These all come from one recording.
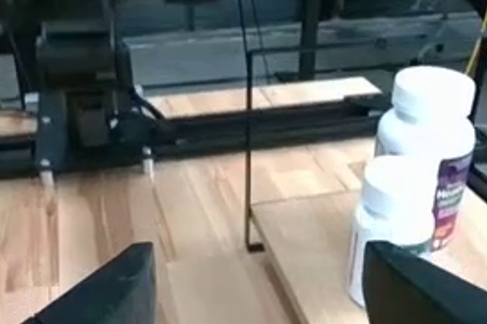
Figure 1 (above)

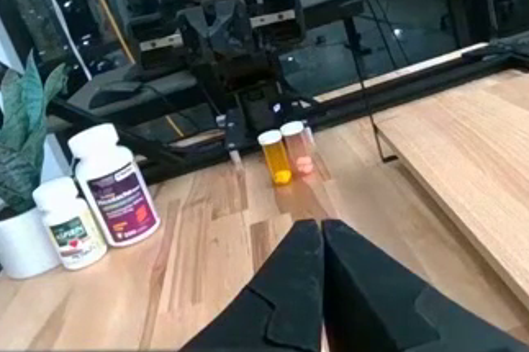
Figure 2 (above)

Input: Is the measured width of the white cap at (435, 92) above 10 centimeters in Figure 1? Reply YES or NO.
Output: NO
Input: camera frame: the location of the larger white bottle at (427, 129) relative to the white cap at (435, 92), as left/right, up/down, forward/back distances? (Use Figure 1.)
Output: left 0.6 centimeters / down 2.5 centimeters / back 0.1 centimeters
